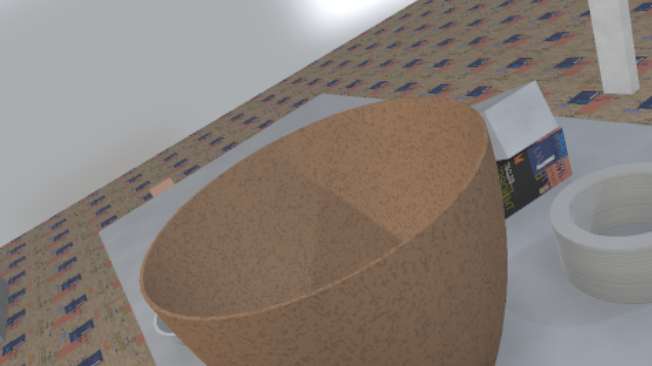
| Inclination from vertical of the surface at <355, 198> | 12° |
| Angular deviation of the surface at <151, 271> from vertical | 2° |
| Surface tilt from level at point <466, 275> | 84° |
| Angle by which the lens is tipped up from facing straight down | 67° |
